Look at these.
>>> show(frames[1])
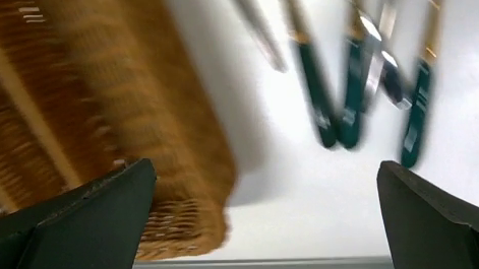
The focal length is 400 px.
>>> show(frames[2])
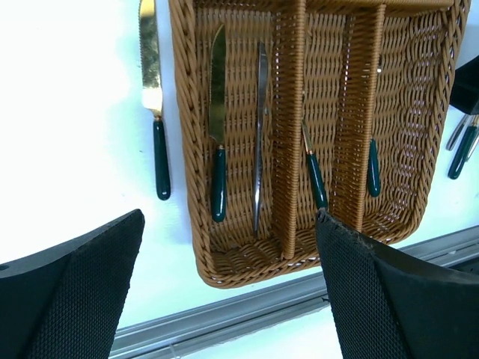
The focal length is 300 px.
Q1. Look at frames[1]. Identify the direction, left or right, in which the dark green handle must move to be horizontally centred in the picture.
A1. left

